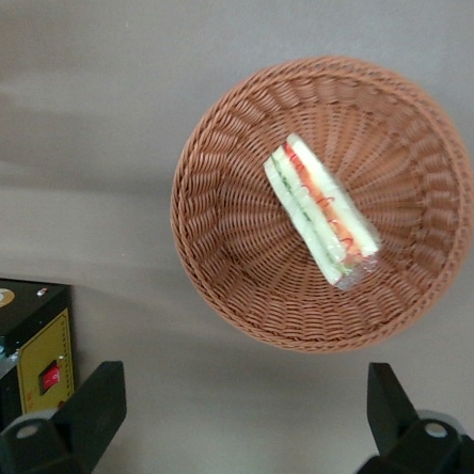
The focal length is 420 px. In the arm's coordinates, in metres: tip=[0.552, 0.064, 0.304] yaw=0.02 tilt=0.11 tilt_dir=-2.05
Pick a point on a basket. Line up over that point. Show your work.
Basket: at (225, 252)
Spot straight below the gripper: (281, 215)
Error right in the picture ~ -0.062 m
Error up in the picture ~ -0.043 m
Picture right, in the arm's axes = (cos(yaw), sin(yaw)) = (cos(0.02), sin(0.02)) = (1.000, 0.020)
Picture up, in the arm's axes = (-sin(yaw), cos(yaw)) = (-0.020, 1.000)
Move = error right * picture right + error up * picture up = -0.062 * (1.000, 0.020) + (-0.043) * (-0.020, 1.000) = (-0.061, -0.044) m
New position = tip + move = (0.552, 0.064) + (-0.061, -0.044) = (0.491, 0.020) m
Length of the move = sqrt((-0.061)**2 + (-0.044)**2) = 0.075 m
Lined up before the move (within 0.02 m)? 0.075 >= 0.02, so no
